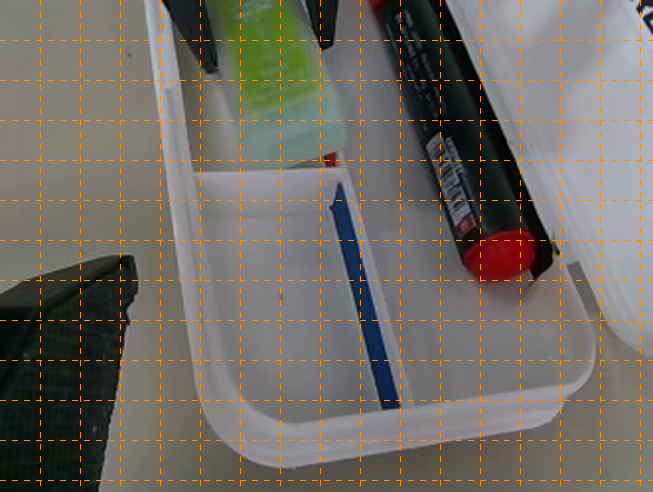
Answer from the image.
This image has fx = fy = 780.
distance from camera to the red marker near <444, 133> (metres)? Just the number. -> 0.205
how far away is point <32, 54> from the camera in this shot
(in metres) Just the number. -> 0.225
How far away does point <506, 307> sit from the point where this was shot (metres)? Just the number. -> 0.203
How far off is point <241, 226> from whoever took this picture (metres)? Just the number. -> 0.207
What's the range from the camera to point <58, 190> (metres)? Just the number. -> 0.203
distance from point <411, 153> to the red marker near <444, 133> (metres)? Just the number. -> 0.025
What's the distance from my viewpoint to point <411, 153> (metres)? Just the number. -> 0.229
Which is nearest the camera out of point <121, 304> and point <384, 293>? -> point <121, 304>
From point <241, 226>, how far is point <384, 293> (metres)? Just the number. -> 0.041
